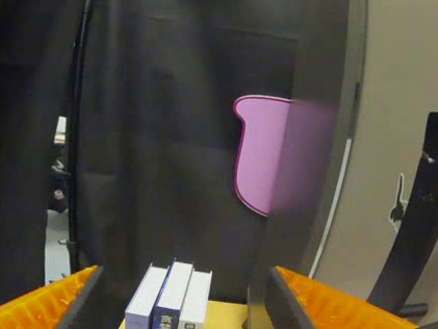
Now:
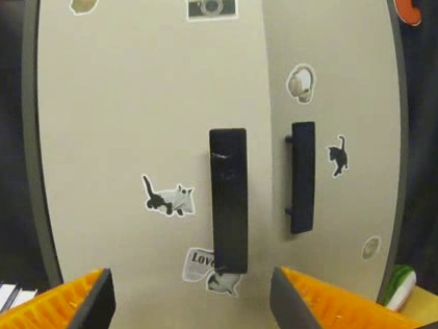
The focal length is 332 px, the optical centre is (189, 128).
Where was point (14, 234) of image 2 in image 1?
[183, 206]
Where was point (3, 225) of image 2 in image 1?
[175, 192]
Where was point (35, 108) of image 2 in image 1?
[357, 79]
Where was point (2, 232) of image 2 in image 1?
[171, 199]
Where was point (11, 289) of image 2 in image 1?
[189, 269]
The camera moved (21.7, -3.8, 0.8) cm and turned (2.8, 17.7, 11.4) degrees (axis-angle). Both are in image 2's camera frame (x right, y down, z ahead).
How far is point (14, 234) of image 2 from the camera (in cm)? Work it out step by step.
In image 1: (183, 206)
Lens distortion: too large to triangulate
Depth: about 64.7 cm
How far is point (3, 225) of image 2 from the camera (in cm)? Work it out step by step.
In image 1: (175, 192)
Lens distortion: too large to triangulate
Depth: about 63.8 cm
